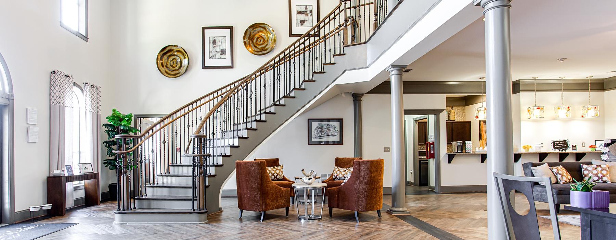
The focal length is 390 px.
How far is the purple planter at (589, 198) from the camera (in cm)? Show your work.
Opposite edges: (570, 198), (610, 198)
Physical size: about 29.3 cm
Size in pixels = 610 - 570 = 40 px
Distance from the camera = focal length * physical size / size in pixels = 390 * 29.3 / 40 = 285.7 cm
